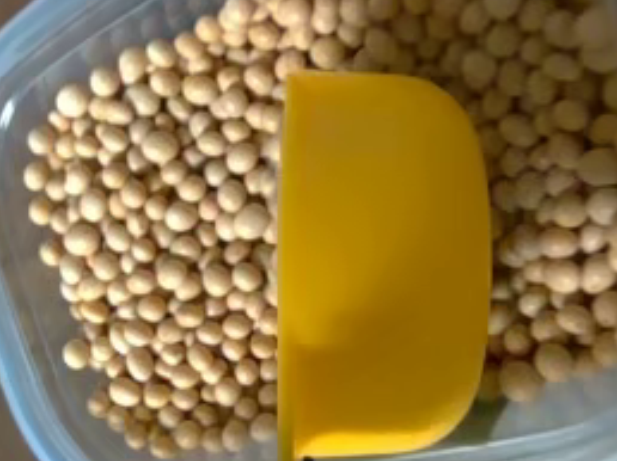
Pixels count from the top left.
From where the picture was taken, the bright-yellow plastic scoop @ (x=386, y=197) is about 11.0 cm away.
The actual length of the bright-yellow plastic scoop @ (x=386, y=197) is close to 5.7 cm.
